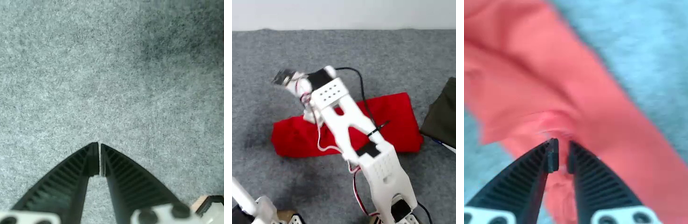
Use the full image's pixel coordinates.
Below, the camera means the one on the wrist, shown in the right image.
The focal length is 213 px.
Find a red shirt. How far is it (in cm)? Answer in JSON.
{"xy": [560, 82], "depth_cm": 15.9}
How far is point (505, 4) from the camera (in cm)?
14.1
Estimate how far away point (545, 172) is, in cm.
11.2
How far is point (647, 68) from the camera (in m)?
0.164
